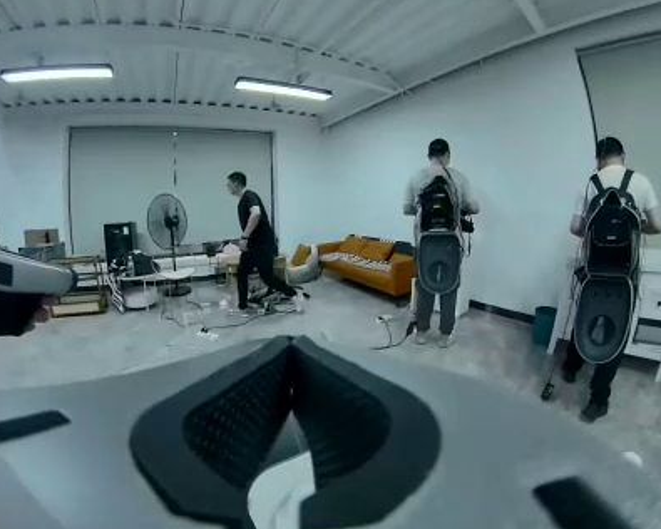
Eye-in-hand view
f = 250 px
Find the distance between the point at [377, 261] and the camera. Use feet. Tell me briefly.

The point at [377, 261] sits about 11.7 feet away.

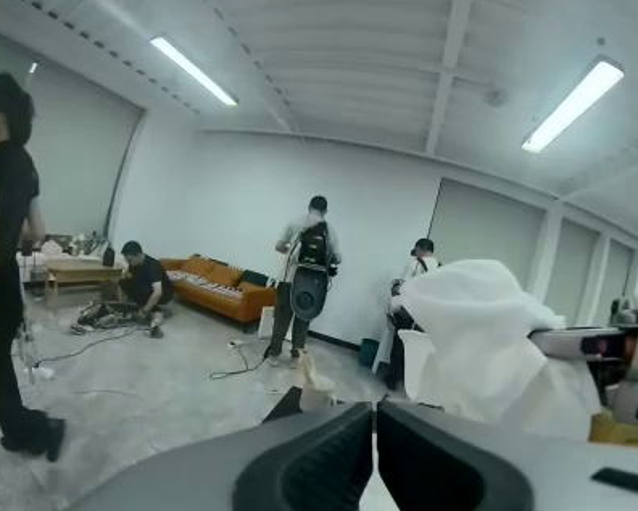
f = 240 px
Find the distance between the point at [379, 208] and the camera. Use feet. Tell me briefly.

The point at [379, 208] sits about 10.3 feet away.

